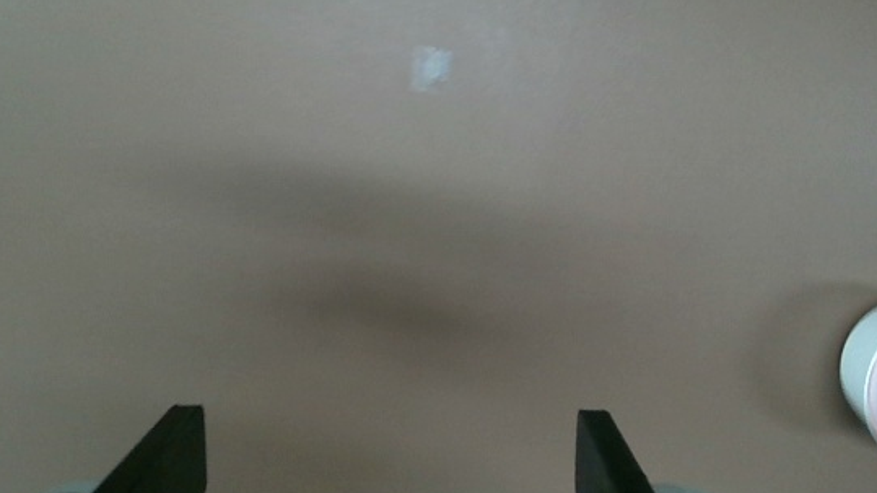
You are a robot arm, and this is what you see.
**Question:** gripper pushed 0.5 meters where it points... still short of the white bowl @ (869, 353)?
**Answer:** no

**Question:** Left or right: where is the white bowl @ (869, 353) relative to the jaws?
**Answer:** right

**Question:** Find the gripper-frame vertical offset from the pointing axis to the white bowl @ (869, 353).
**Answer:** 0.082 meters down

